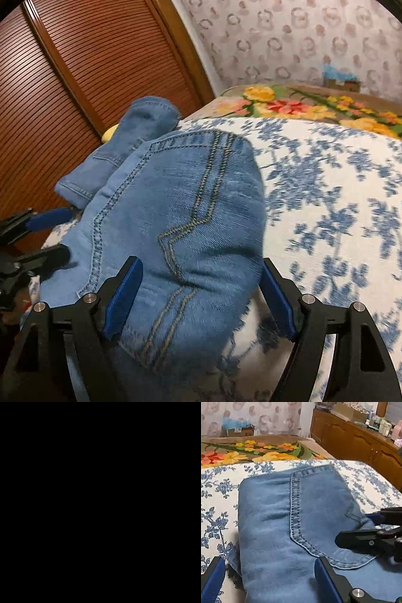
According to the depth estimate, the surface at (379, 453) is 1.36 m from the camera.
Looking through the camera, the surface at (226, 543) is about 0.19 m away.
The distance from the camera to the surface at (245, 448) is 1.11 m.
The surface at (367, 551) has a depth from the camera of 0.15 m.
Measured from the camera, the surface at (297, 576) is 0.11 m away.
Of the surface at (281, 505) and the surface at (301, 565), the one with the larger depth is the surface at (281, 505).
